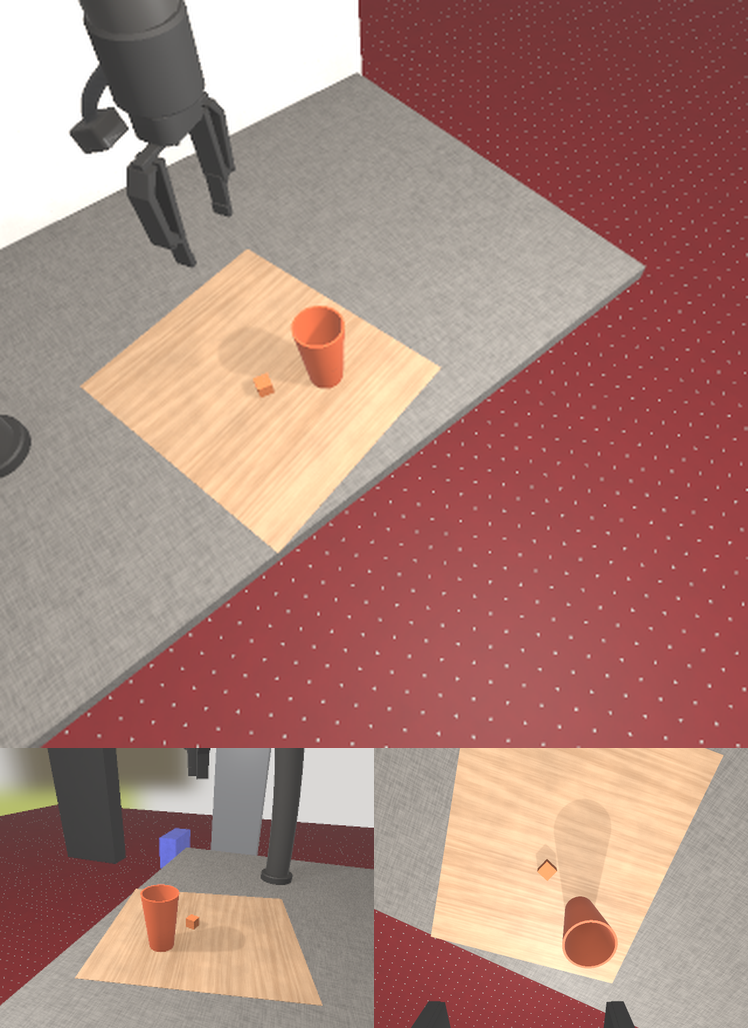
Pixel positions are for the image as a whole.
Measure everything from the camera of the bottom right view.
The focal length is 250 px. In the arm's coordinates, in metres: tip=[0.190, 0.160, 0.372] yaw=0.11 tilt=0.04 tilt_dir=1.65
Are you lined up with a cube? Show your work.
Cube: pixel (547, 869)
Where the gripper would land: (542, 868)
Offset right in the picture ≈ 0.008 m
Offset up in the picture ≈ -0.002 m
Picture right, in the arm's axes = (cos(yaw), sin(yaw)) = (cos(0.11), sin(0.11)) = (0.994, 0.110)
Picture up, in the arm's axes = (-sin(yaw), cos(yaw)) = (-0.110, 0.994)
Move = offset right · picture right + offset up · picture up = 0.008 · (0.994, 0.110) + (-0.002) · (-0.110, 0.994) = (0.008, -0.001) m
Target = tip + move = (0.190, 0.160) + (0.008, -0.001) = (0.198, 0.159) m
Distance to move = √(0.008² + (-0.001)²) = 0.008 m
Lined up (within 0.02 m)? 0.008 < 0.02, so yes
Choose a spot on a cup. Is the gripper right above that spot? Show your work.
Cup: pixel (587, 937)
Where the gripper would land: (542, 868)
Offset right in the picture ≈ 0.067 m
Offset up in the picture ≈ -0.099 m
Picture right, in the arm's axes = (cos(yaw), sin(yaw)) = (cos(0.11), sin(0.11)) = (0.994, 0.110)
Picture up, in the arm's axes = (-sin(yaw), cos(yaw)) = (-0.110, 0.994)
Move = offset right · picture right + offset up · picture up = 0.067 · (0.994, 0.110) + (-0.099) · (-0.110, 0.994) = (0.077, -0.091) m
Target = tip + move = (0.190, 0.160) + (0.077, -0.091) = (0.267, 0.069) m
Distance to move = √(0.077² + (-0.091)²) = 0.119 m
Lined up (within 0.02 m)? 0.119 ≥ 0.02, so no
